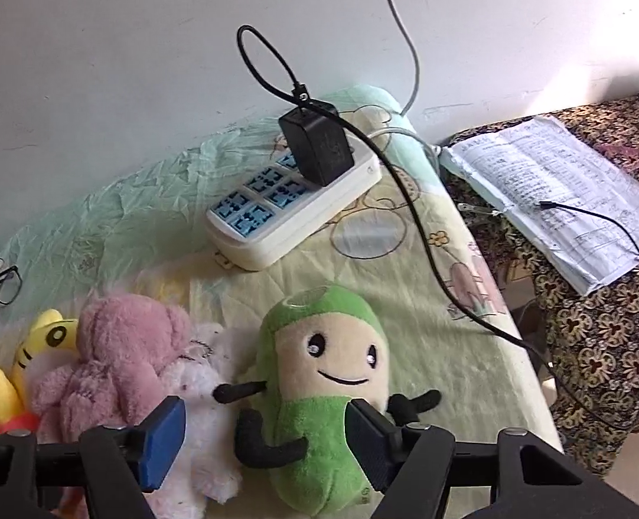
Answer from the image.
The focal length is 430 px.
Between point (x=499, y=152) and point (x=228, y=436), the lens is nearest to point (x=228, y=436).
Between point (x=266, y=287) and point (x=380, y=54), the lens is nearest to point (x=266, y=287).
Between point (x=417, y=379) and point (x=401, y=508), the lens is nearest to point (x=401, y=508).
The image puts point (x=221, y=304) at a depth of 14.8 inches.
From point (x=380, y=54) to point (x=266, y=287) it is 15.5 inches.
